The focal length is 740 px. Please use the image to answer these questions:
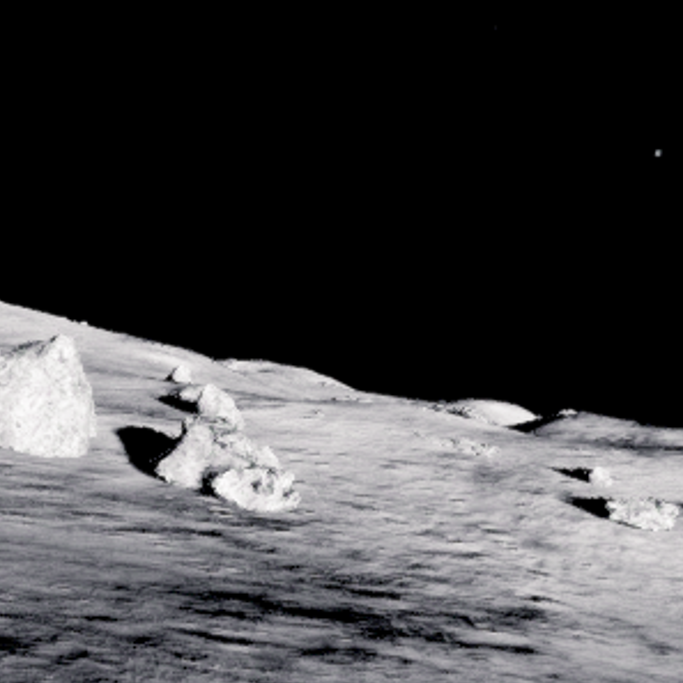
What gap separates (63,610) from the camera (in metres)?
11.7

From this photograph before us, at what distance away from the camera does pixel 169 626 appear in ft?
39.7

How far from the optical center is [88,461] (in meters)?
28.4

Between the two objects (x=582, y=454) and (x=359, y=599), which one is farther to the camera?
(x=582, y=454)

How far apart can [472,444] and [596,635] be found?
29.2m

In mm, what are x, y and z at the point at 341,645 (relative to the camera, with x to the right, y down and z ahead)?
(-6, 5566, 13259)

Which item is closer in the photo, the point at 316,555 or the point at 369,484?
the point at 316,555

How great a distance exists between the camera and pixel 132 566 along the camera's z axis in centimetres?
1572

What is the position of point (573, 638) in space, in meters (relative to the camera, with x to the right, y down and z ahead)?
(5.88, 7.60, 18.55)

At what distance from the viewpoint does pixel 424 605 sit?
1842 cm

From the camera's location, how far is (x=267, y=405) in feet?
167

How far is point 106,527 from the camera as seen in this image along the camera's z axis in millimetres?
19035

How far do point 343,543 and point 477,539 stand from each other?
8.83 meters

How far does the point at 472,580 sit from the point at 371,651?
11.1 m

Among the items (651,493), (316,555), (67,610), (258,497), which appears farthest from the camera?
(651,493)

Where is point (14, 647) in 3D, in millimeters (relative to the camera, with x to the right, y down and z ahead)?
(-4303, 4071, 9603)

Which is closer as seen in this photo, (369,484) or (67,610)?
(67,610)

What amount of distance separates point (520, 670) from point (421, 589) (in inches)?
249

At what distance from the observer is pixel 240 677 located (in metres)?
10.4

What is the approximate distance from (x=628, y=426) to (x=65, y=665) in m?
76.8

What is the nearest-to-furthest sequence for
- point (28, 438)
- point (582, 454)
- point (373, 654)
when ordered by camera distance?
point (373, 654), point (28, 438), point (582, 454)

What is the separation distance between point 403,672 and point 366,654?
0.90 meters

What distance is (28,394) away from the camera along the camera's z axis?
91.1 ft
